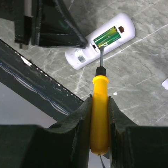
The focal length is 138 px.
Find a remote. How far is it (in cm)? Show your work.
Location: (102, 38)
Opposite edges: (67, 60), (132, 22)
Size in the image = √((132 - 67)² + (60 - 22)²) = 75 px
Physical size ≈ 13.8 cm
Distance from the camera = focal length × physical size / size in the image = 138 × 13.8 / 75 = 25.4 cm
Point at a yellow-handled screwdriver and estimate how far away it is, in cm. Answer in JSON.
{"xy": [99, 115], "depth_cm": 11.4}
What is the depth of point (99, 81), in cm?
15.3
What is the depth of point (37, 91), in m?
0.359
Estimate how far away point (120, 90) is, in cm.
30.1
